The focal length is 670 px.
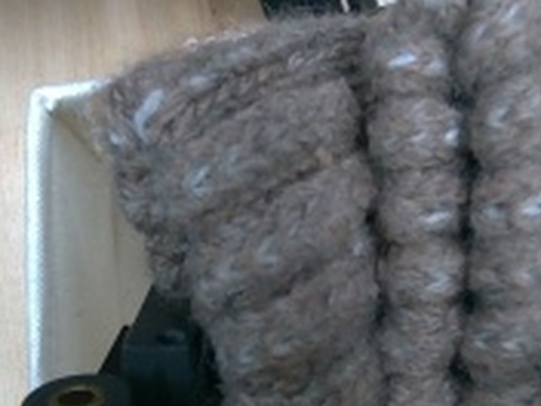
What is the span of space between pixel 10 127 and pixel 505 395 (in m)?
0.23

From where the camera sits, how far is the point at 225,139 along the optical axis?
77mm

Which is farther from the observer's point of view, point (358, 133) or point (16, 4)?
point (16, 4)

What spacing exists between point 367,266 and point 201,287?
0.02 m

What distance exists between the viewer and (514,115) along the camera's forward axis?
76 mm

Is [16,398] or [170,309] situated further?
[16,398]

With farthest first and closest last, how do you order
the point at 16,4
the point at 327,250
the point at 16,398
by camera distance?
the point at 16,4
the point at 16,398
the point at 327,250

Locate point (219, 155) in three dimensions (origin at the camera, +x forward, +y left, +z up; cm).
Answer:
(7.6, 0.6, 0.5)

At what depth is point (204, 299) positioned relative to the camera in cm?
7.7

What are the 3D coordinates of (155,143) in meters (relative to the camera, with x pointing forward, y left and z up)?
(0.078, 0.013, 0.007)

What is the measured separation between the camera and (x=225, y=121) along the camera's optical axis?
78mm

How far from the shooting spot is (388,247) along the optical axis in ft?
0.27

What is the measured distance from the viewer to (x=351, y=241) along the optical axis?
0.08m

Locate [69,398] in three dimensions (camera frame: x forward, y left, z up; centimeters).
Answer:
(7.3, 2.2, -2.2)

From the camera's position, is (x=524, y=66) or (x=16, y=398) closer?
(x=524, y=66)

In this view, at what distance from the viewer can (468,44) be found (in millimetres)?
79

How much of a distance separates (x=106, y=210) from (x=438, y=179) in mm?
175

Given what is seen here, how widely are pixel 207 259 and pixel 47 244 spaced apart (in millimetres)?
101

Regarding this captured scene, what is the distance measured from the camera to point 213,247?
0.08 m

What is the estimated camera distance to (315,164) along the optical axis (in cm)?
7.9

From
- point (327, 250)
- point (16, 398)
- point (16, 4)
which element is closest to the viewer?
point (327, 250)
